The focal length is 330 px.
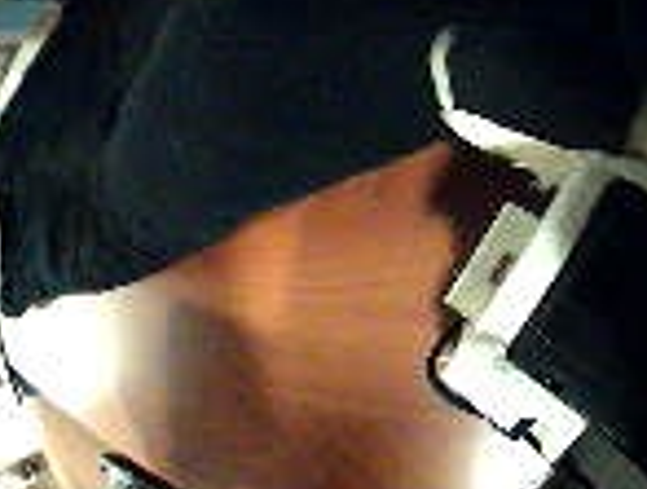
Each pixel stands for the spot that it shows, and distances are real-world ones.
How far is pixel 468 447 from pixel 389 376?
42mm

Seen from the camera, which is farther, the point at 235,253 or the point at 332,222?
the point at 235,253

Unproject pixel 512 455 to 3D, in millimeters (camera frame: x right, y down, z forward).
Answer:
(70, 75, 93)

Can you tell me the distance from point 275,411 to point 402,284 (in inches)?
3.75

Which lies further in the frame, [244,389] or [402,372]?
[244,389]

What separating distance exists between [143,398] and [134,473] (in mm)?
333

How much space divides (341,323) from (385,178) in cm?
5.8

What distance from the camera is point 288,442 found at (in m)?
0.150

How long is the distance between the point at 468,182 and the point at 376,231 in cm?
3.6

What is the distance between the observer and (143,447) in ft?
0.804

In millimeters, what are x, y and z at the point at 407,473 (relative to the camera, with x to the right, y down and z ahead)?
(35, 96, 116)

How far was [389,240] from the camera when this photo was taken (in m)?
0.118

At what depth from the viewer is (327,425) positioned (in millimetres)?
136

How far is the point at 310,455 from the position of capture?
14.3 cm

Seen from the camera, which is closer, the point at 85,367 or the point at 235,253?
the point at 235,253

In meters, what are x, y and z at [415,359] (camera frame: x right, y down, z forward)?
(0.034, 0.041, 0.113)

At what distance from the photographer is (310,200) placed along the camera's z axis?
13.6 centimetres

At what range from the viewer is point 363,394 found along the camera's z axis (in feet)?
0.413

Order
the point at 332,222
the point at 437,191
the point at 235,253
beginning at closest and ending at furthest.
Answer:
the point at 437,191, the point at 332,222, the point at 235,253

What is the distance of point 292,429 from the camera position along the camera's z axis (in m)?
0.148

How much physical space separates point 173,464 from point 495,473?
0.245 meters

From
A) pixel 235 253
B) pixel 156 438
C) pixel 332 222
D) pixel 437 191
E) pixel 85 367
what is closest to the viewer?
pixel 437 191

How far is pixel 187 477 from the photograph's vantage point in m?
0.212
